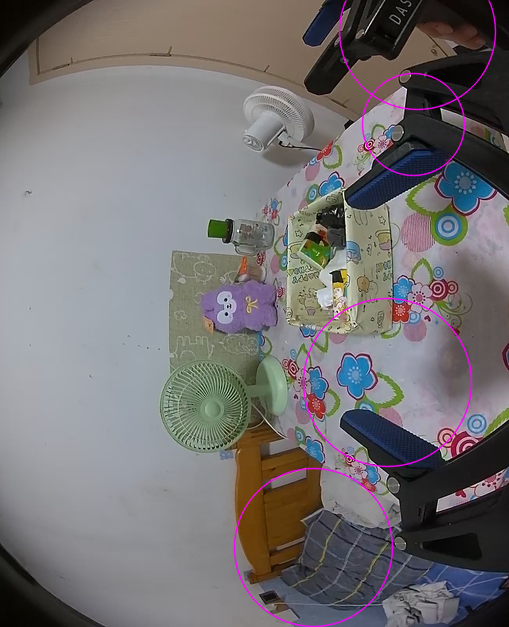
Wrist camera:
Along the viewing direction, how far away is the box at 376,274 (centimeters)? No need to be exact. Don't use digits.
Twenty-nine centimetres.
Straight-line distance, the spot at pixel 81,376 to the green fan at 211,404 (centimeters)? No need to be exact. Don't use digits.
Forty-three centimetres.
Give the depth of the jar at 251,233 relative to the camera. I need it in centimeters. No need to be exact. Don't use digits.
Sixty-four centimetres.
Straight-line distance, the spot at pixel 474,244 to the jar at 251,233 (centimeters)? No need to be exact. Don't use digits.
Fifty-five centimetres.
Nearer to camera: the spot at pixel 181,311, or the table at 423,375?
The table at 423,375.
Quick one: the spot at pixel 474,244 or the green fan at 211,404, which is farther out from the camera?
The green fan at 211,404.
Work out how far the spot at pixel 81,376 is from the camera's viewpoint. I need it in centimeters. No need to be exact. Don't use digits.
Fifty-one centimetres.
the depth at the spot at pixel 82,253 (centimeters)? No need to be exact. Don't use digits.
Fifty-four centimetres.
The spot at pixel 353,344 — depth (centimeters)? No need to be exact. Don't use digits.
Thirty-nine centimetres.
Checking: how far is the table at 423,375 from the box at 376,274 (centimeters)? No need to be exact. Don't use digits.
Fifteen centimetres.
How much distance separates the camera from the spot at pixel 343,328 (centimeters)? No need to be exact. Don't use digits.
Twenty-eight centimetres.
